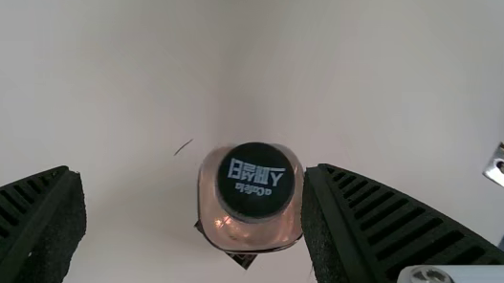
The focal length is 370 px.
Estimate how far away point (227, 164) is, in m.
0.189
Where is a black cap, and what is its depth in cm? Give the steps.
Pixel: (254, 181)
Edge pixels: (217, 180), (294, 180)
Apparent span = 294 − 217 = 77 px
Physical span ≈ 3.8 cm
Distance from the camera = focal length × physical span ÷ apparent span = 370 × 3.8 ÷ 77 = 18.3 cm
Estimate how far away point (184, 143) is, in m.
0.362
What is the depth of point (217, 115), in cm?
36.9
